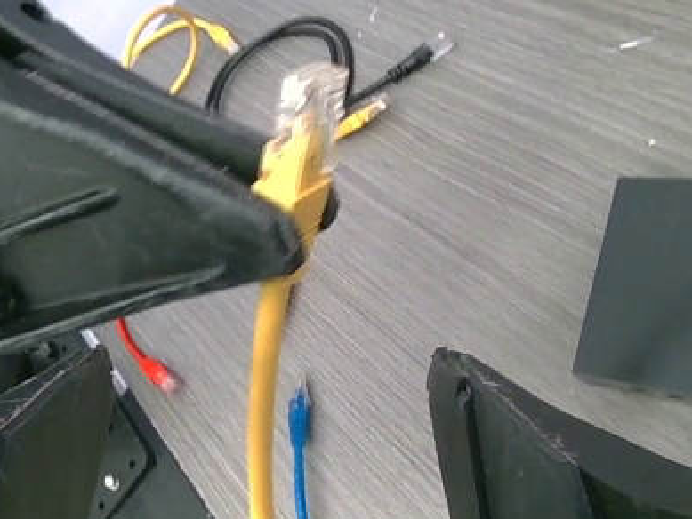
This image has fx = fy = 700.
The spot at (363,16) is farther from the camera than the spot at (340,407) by 0.102 metres.
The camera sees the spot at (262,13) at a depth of 0.585 metres.
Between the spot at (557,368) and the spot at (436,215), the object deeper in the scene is the spot at (436,215).
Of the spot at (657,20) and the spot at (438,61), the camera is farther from the spot at (438,61).
